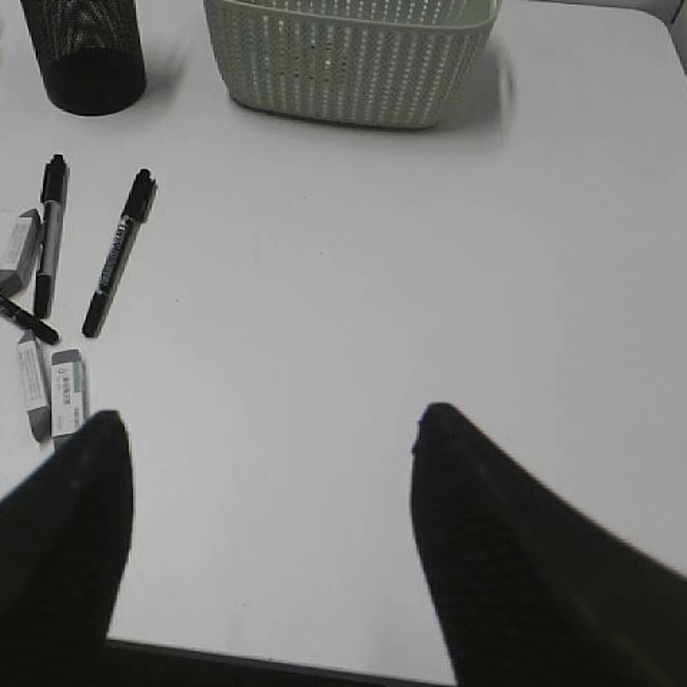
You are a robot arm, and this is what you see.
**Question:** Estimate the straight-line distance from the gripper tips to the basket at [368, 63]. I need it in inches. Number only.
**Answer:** 15.2

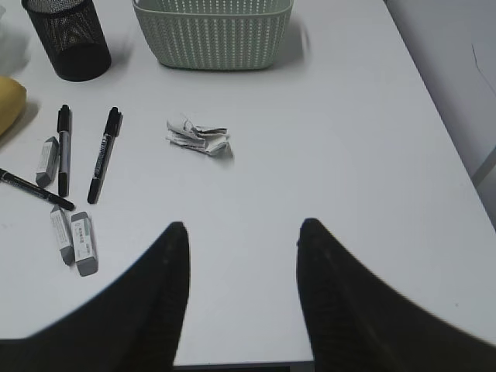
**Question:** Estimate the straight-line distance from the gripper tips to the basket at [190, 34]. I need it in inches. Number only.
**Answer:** 15.5

